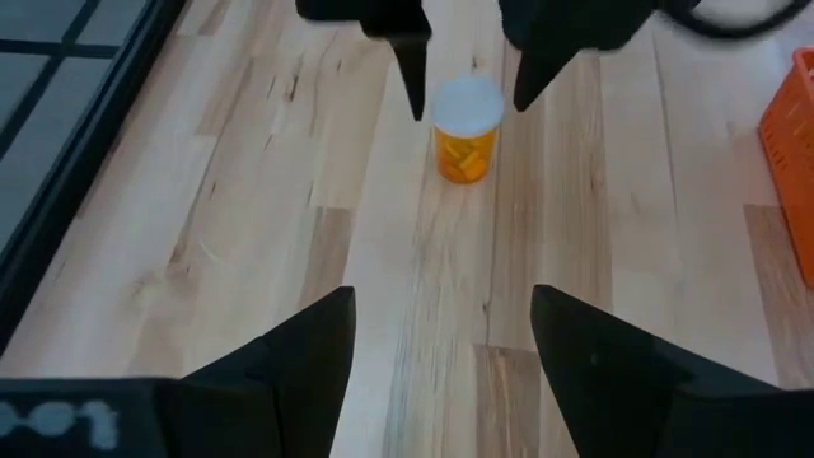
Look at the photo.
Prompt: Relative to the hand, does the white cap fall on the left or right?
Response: right

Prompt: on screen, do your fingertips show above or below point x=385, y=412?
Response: above

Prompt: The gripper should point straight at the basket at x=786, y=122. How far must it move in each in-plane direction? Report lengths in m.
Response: right by 0.234 meters and up by 0.032 meters

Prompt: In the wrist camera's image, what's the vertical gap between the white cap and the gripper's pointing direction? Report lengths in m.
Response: up by 0.045 meters

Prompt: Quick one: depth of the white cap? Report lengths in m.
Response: 0.250 meters

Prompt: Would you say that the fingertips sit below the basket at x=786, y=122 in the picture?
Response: yes

